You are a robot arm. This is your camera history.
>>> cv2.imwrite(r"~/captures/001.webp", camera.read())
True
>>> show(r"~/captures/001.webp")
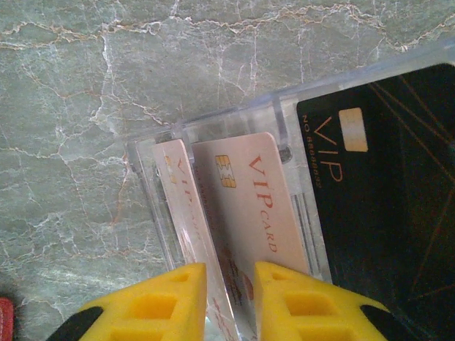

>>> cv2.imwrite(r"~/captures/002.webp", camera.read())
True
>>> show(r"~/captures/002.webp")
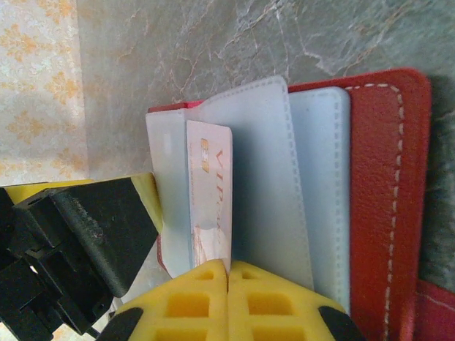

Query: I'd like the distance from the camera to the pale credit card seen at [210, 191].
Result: 97 mm
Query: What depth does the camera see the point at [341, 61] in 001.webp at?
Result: 140 mm
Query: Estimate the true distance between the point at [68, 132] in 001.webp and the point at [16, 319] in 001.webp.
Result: 102 mm
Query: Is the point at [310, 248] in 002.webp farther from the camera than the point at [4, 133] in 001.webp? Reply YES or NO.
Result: NO
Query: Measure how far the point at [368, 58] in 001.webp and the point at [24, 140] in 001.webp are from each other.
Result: 173 mm
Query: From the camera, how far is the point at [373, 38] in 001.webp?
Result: 140 mm
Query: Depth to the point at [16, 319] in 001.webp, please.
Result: 149 mm
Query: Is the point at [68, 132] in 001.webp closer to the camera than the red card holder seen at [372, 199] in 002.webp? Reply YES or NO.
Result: NO
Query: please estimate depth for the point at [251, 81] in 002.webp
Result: 98 mm
